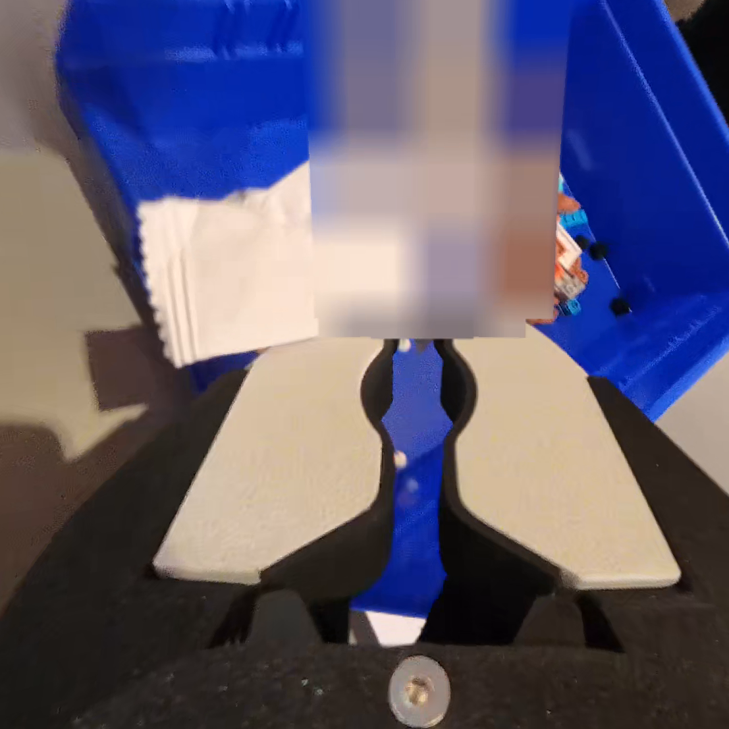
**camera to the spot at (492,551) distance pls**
About 2.7 in

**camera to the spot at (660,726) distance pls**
About 1.9 in

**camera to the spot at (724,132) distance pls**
About 10.5 in

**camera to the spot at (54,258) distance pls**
About 8.6 in

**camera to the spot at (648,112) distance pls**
About 11.3 in

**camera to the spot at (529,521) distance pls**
About 2.8 in

